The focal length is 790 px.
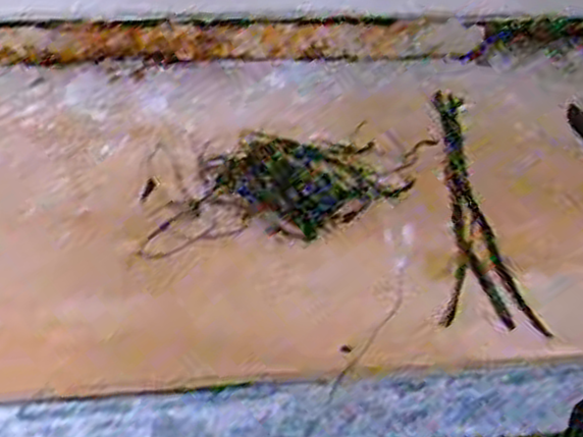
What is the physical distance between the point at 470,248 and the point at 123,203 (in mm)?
285

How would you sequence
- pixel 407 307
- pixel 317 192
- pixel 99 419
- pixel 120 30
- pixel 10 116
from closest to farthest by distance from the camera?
pixel 99 419 < pixel 407 307 < pixel 317 192 < pixel 10 116 < pixel 120 30

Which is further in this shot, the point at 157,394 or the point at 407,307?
the point at 407,307

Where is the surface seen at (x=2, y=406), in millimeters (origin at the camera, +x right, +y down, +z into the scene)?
(-188, 123, 514)

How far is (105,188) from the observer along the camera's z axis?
25.82 inches

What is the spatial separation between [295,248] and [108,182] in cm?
16.7

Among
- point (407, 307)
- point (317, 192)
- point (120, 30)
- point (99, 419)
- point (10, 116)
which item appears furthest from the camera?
point (120, 30)

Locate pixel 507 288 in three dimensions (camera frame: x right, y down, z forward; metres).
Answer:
(0.164, 0.053, 0.602)

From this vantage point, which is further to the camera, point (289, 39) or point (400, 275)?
point (289, 39)

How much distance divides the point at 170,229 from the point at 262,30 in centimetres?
30.8

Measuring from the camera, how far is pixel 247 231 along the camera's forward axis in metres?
0.639

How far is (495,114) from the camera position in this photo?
829mm

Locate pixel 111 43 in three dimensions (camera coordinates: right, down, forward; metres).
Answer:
(-0.191, -0.186, 0.835)

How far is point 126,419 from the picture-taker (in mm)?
538

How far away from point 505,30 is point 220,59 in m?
0.303

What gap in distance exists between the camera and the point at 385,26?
2.819 ft

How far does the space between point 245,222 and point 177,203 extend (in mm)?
60

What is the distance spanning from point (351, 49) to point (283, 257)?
1.039ft

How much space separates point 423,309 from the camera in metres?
0.599

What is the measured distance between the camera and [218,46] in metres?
0.851

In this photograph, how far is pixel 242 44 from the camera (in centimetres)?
85.4

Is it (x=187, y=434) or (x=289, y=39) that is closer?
(x=187, y=434)

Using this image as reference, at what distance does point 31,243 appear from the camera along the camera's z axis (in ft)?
1.989
